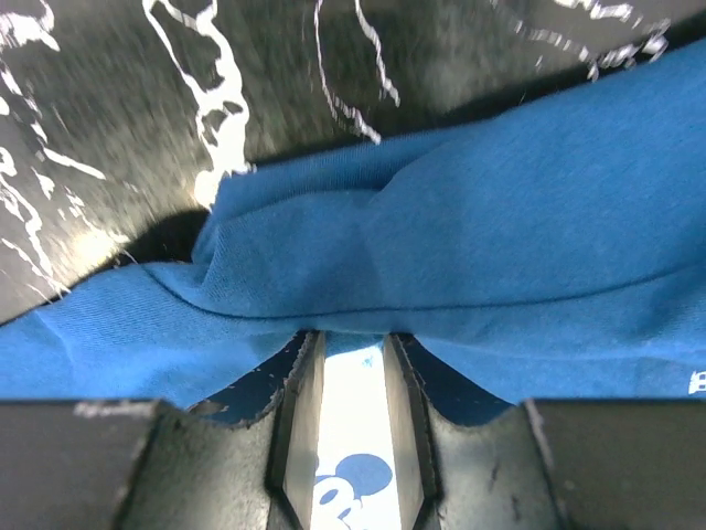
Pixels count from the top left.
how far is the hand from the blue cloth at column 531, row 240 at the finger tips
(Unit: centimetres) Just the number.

6.4

